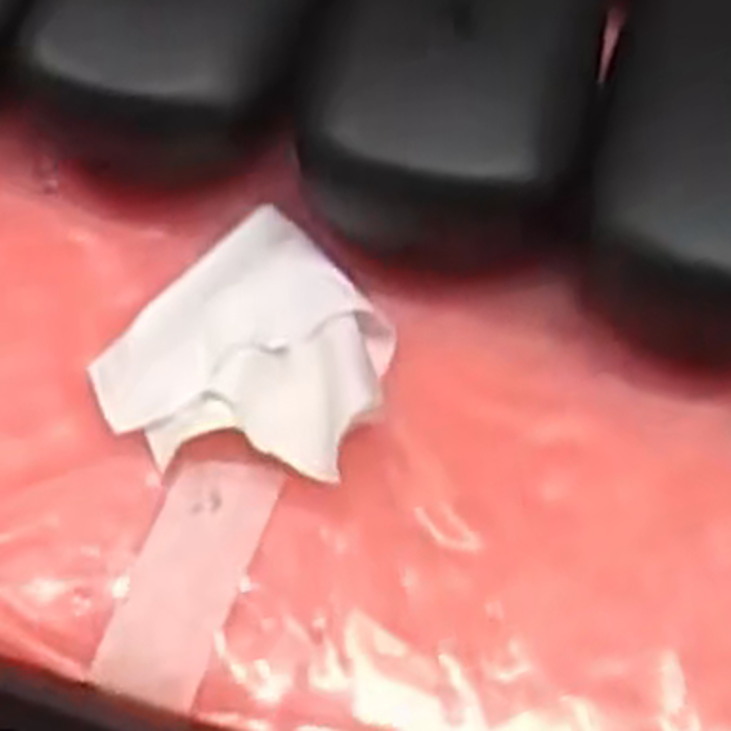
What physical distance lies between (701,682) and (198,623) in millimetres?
88

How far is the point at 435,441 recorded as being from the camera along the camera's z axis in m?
0.27

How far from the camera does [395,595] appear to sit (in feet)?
0.84

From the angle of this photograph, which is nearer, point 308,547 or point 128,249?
point 308,547

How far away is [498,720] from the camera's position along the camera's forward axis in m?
0.24

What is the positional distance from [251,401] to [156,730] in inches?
2.43

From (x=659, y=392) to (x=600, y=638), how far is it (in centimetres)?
5.1

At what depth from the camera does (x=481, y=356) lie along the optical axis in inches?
11.01

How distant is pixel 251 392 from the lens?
0.887 ft

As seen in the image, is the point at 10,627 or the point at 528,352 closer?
the point at 10,627

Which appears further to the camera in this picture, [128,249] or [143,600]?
[128,249]

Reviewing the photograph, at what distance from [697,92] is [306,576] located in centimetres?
12.0

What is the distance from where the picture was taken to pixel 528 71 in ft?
0.92

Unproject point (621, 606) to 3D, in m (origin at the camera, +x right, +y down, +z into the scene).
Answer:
(0.045, 0.042, 0.253)

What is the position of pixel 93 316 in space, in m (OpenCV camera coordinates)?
(-0.056, -0.010, 0.285)

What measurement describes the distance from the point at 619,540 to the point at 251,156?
109mm

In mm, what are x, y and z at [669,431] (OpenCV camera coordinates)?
(58, 12, 269)

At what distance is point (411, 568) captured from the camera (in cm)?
25.8

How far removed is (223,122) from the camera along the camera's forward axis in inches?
11.31

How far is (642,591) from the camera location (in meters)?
0.25
